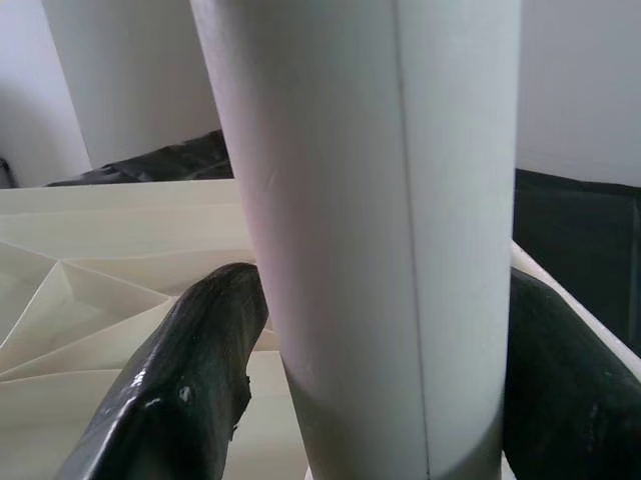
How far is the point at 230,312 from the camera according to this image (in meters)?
0.073

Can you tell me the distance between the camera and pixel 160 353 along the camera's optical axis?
6.1cm

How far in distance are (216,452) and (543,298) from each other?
6.0 cm

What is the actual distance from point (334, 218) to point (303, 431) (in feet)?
0.138

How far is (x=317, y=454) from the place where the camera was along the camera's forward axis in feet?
0.230

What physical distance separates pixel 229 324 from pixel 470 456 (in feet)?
0.148

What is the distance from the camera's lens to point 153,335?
0.067 meters

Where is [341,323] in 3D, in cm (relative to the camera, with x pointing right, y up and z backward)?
(0.3, -1.2, -5.7)

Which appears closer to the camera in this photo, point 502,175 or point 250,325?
point 502,175

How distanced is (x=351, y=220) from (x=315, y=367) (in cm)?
2.4

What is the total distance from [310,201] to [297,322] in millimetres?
19

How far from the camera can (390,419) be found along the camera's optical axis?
60mm

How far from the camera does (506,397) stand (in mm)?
68

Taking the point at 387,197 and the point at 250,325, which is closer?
the point at 387,197

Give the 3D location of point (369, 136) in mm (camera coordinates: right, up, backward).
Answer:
(6, 12, -50)

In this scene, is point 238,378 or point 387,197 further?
point 238,378

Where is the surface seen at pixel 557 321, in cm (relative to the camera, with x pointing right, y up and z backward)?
(3.8, -1.4, -6.4)

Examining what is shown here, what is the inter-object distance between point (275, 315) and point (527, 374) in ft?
0.134

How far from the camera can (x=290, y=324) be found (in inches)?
2.39

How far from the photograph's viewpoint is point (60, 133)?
869 millimetres

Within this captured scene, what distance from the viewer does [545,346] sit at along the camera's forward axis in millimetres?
62
